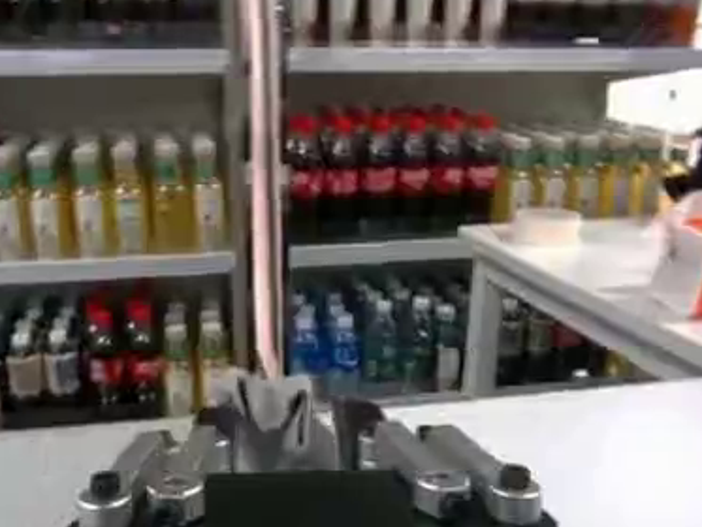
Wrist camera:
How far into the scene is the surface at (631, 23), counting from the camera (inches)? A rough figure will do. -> 52 in.
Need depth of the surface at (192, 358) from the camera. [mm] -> 1194 mm.
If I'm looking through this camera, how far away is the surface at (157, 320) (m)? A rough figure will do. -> 1.22 m.
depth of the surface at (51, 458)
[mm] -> 371 mm.
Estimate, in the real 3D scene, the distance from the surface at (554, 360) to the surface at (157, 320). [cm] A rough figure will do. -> 83 cm.
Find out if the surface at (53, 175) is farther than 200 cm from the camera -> No.
